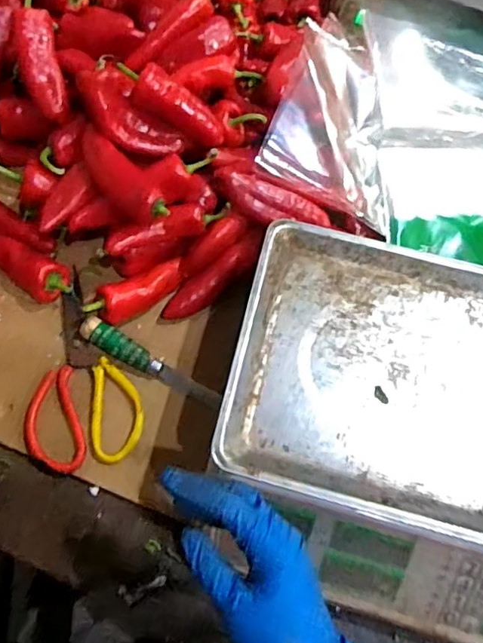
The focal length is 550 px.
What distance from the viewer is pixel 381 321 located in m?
0.54

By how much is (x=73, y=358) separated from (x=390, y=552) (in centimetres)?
36.3

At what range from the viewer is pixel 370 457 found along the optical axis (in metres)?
0.49

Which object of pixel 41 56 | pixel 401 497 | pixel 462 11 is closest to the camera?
pixel 401 497

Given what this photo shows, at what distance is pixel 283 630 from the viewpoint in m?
0.36

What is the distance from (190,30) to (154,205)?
0.788 feet

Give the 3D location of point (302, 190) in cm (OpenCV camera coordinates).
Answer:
(6.9, -15.0, 61.8)

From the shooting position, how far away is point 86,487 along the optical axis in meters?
0.57

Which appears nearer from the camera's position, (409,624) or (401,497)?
(401,497)

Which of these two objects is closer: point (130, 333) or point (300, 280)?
point (300, 280)

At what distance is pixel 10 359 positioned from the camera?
1.993 ft

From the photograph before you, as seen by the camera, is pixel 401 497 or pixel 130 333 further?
pixel 130 333

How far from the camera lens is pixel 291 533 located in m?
0.39

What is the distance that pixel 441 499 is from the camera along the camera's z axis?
0.48m

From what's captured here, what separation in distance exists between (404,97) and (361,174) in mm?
114

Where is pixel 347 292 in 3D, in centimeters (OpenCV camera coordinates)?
(10.3, -3.0, 54.2)

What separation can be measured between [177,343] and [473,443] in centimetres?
31.2

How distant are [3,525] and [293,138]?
0.50 meters

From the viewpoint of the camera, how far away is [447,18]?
72.4 cm

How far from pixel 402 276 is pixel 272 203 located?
15.5cm

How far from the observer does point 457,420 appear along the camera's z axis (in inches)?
20.08

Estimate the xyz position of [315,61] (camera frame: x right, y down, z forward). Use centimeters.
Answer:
(8.6, -30.2, 61.3)

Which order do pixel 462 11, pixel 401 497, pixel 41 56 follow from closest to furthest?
1. pixel 401 497
2. pixel 41 56
3. pixel 462 11
